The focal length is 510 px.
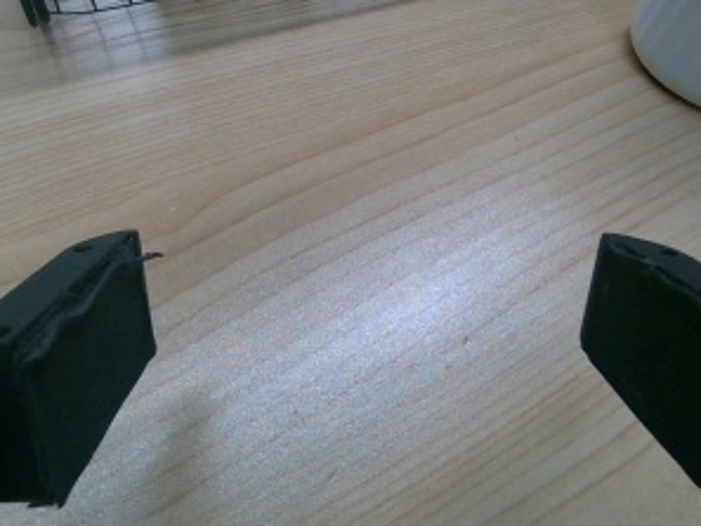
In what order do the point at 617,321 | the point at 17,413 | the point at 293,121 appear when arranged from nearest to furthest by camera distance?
the point at 17,413
the point at 617,321
the point at 293,121

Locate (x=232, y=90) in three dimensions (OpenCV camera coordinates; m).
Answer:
(-0.042, -0.062, 0.182)

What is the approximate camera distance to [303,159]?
16.9 centimetres

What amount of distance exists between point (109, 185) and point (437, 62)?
13.1 centimetres

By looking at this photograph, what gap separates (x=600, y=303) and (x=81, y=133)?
0.158 metres

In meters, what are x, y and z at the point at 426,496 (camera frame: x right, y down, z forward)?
(0.017, 0.054, 0.119)

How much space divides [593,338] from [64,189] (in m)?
0.147

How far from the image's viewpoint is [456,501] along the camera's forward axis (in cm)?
11.9

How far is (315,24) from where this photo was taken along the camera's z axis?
20.8 centimetres

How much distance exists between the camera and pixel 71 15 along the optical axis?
0.194 meters

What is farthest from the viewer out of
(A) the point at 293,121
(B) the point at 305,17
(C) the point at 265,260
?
(B) the point at 305,17

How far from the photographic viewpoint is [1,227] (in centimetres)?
14.2

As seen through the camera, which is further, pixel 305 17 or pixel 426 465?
pixel 305 17

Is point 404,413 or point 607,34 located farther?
point 607,34

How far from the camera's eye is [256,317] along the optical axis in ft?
0.451

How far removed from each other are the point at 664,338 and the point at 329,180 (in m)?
0.109

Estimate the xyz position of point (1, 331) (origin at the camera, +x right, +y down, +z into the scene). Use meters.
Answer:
(-0.045, 0.009, 0.064)

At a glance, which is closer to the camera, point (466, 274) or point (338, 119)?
point (466, 274)

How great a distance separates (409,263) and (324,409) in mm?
50

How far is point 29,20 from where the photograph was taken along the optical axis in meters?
0.179

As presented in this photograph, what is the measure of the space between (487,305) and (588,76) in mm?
122

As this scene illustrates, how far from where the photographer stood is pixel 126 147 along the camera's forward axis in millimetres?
163

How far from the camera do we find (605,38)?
22.5 centimetres
